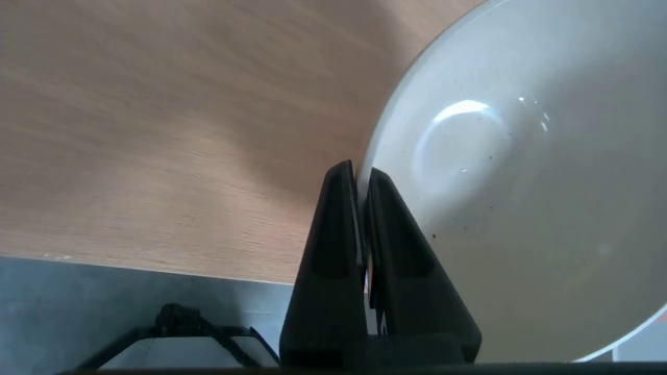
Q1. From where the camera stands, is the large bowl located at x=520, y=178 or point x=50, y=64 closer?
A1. The closer one is point x=50, y=64.

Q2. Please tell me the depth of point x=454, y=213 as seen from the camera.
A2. About 15.8 centimeters.

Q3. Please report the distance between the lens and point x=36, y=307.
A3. Point x=36, y=307 sits about 71.0 centimeters away.

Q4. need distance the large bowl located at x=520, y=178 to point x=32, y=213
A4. ~19.9 centimeters

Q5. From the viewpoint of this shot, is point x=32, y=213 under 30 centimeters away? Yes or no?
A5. yes

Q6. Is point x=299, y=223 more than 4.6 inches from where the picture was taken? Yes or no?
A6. yes

